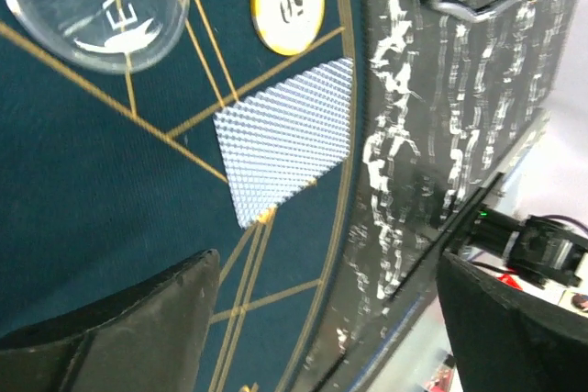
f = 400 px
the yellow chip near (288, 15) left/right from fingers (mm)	left: 16
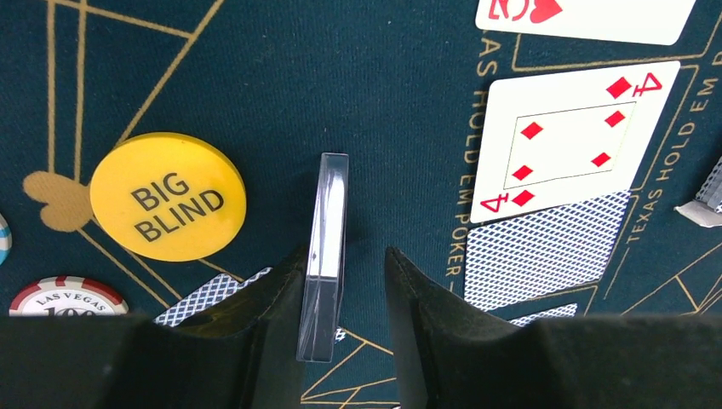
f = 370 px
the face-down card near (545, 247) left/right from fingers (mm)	right: 102
